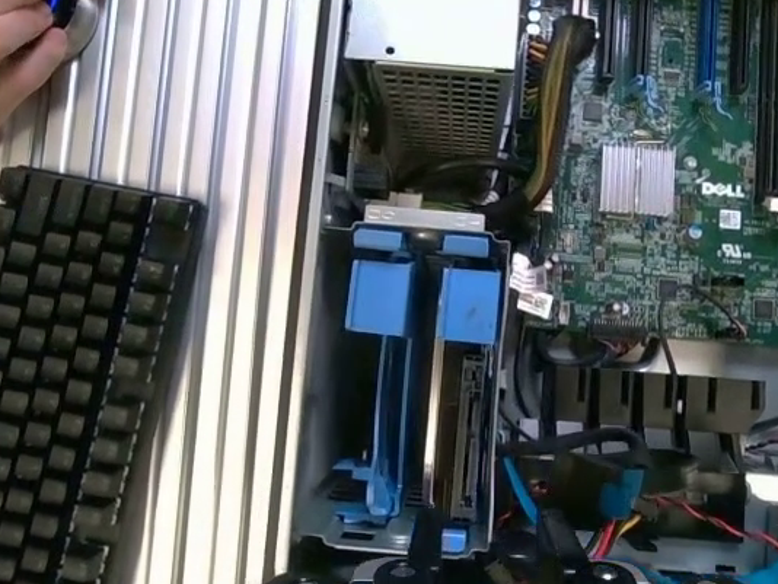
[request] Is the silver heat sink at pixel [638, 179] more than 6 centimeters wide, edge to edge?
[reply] no
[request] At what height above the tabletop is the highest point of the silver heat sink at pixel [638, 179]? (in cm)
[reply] ~2.8 centimeters
